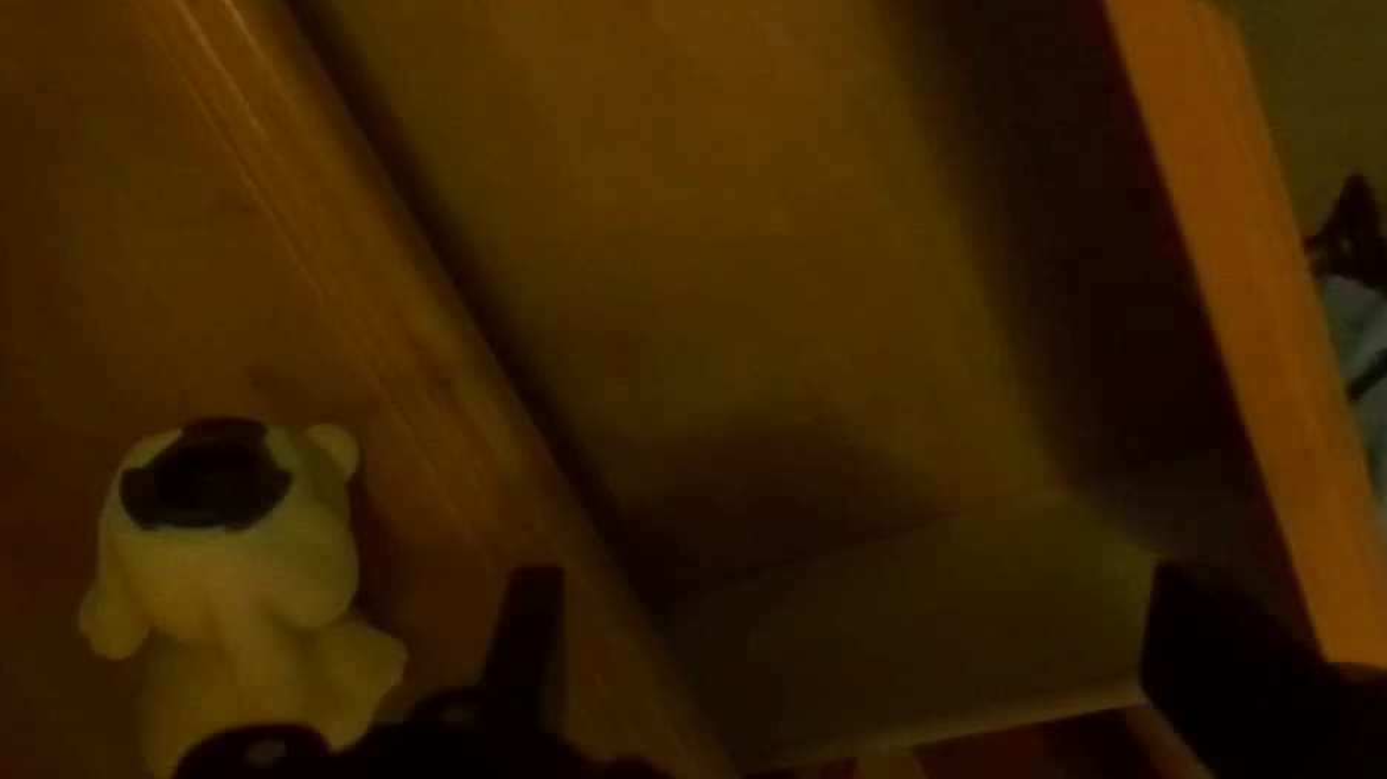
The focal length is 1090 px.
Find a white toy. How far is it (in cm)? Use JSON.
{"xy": [227, 544], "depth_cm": 19.4}
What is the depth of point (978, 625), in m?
0.319
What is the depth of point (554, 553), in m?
0.240
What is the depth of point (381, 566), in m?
0.250
